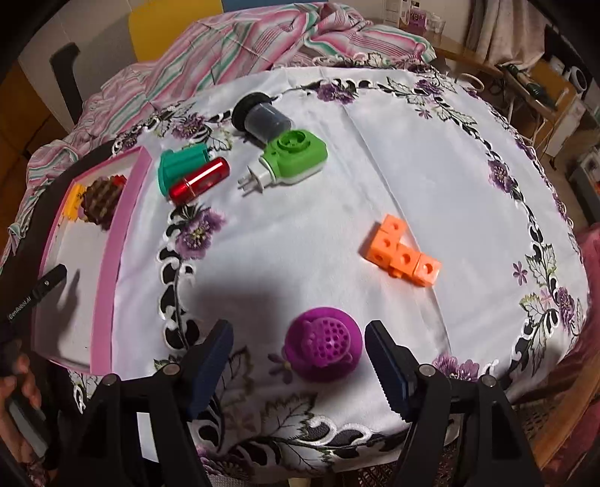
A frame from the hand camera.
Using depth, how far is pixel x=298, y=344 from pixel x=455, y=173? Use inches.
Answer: 10.4 inches
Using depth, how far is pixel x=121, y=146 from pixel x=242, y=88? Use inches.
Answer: 9.9 inches
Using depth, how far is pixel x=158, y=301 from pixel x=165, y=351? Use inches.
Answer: 1.9 inches
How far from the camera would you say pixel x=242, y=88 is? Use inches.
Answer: 12.1 inches
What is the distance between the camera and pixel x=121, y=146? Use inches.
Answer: 11.7 inches
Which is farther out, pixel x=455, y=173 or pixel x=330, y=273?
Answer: Pixel x=455, y=173
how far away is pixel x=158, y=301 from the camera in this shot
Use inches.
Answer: 7.3 inches
